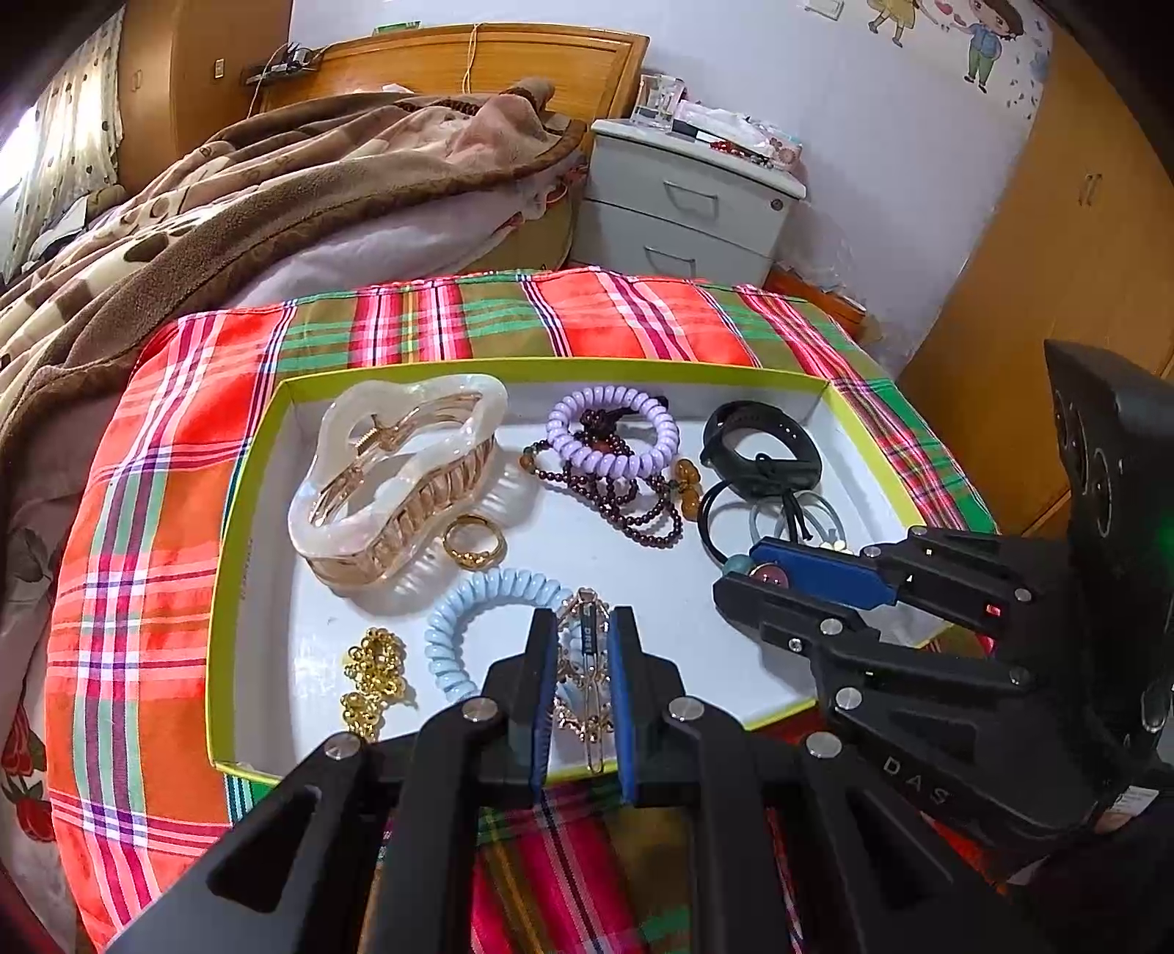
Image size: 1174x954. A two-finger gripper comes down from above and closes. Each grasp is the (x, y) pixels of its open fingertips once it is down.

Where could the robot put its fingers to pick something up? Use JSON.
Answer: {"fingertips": [[313, 448], [520, 512]]}

